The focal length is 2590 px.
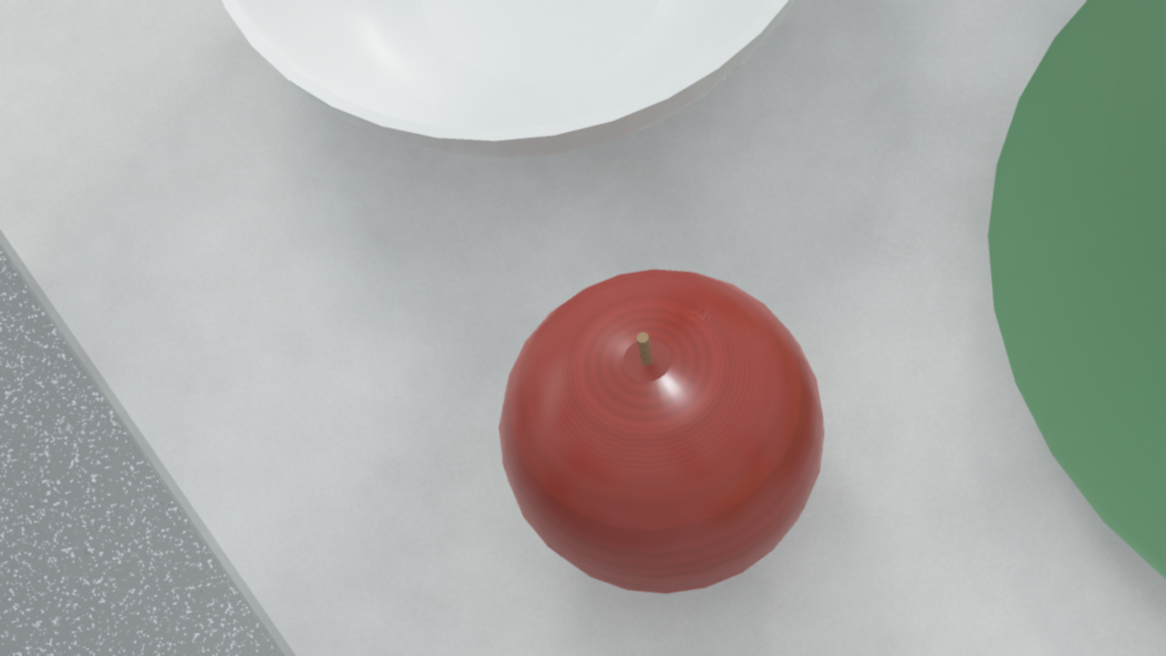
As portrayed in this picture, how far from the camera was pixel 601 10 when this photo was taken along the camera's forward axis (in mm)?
674

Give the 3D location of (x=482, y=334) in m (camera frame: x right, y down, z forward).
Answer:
(-0.025, 0.002, 0.636)

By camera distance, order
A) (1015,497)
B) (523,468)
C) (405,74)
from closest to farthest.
1. (523,468)
2. (1015,497)
3. (405,74)

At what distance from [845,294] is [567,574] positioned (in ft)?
0.321

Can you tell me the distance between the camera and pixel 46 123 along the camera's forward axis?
0.682m

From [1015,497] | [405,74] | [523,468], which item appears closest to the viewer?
[523,468]

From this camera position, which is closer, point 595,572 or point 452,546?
point 595,572

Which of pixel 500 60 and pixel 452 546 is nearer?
pixel 452 546

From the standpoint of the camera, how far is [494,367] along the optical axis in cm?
63.1

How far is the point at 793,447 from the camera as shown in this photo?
0.557 metres

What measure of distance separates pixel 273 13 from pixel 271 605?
0.152 metres

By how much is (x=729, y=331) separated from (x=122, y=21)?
8.81 inches

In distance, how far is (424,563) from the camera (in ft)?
1.995

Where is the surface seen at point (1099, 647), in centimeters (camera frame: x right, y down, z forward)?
(11.5, 7.1, 57.8)

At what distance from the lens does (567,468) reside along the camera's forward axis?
21.73 inches

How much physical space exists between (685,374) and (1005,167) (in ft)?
0.392

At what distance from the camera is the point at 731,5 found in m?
0.659

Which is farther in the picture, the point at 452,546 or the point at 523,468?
the point at 452,546

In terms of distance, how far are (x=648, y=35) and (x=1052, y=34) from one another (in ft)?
0.338

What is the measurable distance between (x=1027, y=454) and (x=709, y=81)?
0.115 meters

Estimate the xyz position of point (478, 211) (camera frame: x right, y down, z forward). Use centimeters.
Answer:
(-2.6, -2.9, 65.3)

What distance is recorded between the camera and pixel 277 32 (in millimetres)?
647

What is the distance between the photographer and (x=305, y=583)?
60.9cm
